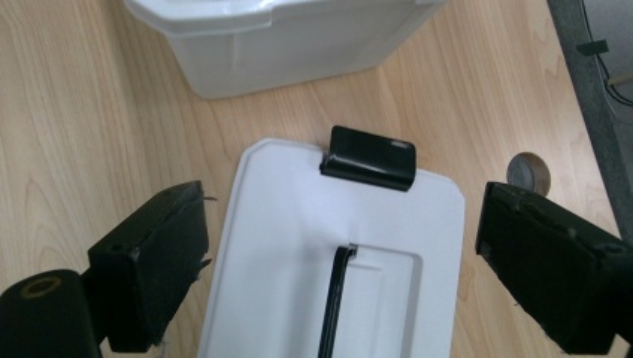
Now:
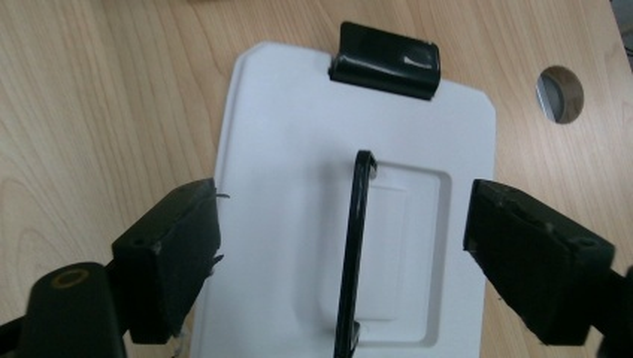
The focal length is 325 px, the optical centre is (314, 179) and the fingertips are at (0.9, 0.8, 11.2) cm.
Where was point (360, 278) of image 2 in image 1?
[336, 343]
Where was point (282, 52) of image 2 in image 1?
[282, 150]
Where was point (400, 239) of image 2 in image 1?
[375, 311]
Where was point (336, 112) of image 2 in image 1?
[324, 202]
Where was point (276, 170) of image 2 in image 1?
[269, 252]
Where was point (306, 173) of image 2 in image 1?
[294, 254]
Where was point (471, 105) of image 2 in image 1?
[442, 195]
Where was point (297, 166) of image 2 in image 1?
[287, 248]
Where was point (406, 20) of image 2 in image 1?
[392, 113]
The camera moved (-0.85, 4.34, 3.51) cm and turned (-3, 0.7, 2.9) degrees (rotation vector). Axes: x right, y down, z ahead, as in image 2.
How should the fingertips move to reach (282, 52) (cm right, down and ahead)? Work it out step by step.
Same point in image 1: (282, 150)
Lens distortion: small
Without the rotation = (282, 150) rotated by (3, -0.7, -2.9) degrees = (276, 134)
Disparity in y = 134 - 52 = 82 px
Pixels from centre = 134 - 179 = -45 px
Depth = (focal length * move down - pixels from centre * move ahead) / disparity = (325 * 4.34 - (-45) * 3.51) / 82 = (1410.5 - (-157.95)) / 82 = 1568.45 / 82 = 19.1 cm
Right of the camera = (x - centre x) * depth / focal length = (282 - 314) * 19.1 / 325 = -1.9 cm
Down from the camera = (y - centre y) * depth / focal length = (52 - 179) * 19.1 / 325 = -7.5 cm
From the fingertips = (right, down, depth) - fingertips = (-1.9, -7.5, 19.1) - (0.9, 0.8, 11.2) = (-2.8, -8.3, 7.9) cm
Between the fingers? no
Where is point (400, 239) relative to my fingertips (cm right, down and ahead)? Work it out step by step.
Same point in image 1: (375, 311)
Lens distortion: small
Without the rotation = (375, 311) rotated by (3, -0.7, -2.9) degrees = (376, 288)
Disparity in y = 288 - 239 = 49 px
Pixels from centre = 288 - 179 = 109 px
Depth = (focal length * move down - pixels from centre * move ahead) / disparity = (325 * 4.34 - 109 * 3.51) / 49 = (1410.5 - 382.59) / 49 = 1027.91 / 49 = 21.0 cm
Right of the camera = (x - centre x) * depth / focal length = (400 - 314) * 21.0 / 325 = 5.6 cm
Down from the camera = (y - centre y) * depth / focal length = (239 - 179) * 21.0 / 325 = 3.9 cm
From the fingertips = (right, down, depth) - fingertips = (5.6, 3.9, 21.0) - (0.9, 0.8, 11.2) = (4.7, 3.1, 9.8) cm
Between the fingers? no
